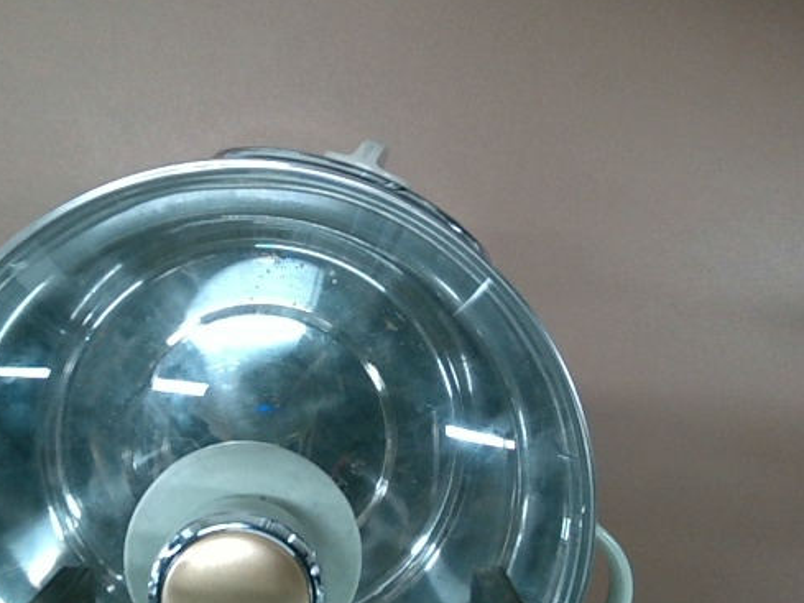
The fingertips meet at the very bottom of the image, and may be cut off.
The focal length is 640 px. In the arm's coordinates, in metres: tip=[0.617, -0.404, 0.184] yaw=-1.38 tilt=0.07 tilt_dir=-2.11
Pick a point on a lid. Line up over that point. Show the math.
Lid: at (291, 455)
Going straight down, the gripper lands at: (284, 579)
Offset right in the image ~ 0.003 m
Offset up in the image ~ 0.024 m
Image right, in the arm's axes = (cos(yaw), sin(yaw)) = (cos(-1.38), sin(-1.38)) = (0.190, -0.982)
Image up, in the arm's axes = (-sin(yaw), cos(yaw)) = (0.982, 0.190)
Move = offset right * image right + offset up * image up = 0.003 * (0.190, -0.982) + 0.024 * (0.982, 0.190) = (0.024, 0.002) m
Target = tip + move = (0.617, -0.404) + (0.024, 0.002) = (0.641, -0.402) m
Distance to move = sqrt(0.024**2 + 0.002**2) = 0.024 m
Lined up before the move (within 0.02 m)? 0.024 >= 0.02, so no
